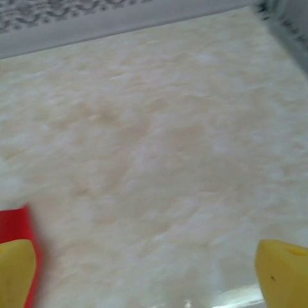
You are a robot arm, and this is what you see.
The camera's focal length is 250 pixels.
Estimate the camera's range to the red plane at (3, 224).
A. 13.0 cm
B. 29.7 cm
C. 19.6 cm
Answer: B.
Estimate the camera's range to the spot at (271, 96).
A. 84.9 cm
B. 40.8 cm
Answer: B.
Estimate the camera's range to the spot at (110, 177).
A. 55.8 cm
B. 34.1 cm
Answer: B.
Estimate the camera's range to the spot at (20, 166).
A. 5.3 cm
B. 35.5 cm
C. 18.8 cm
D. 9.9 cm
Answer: B.
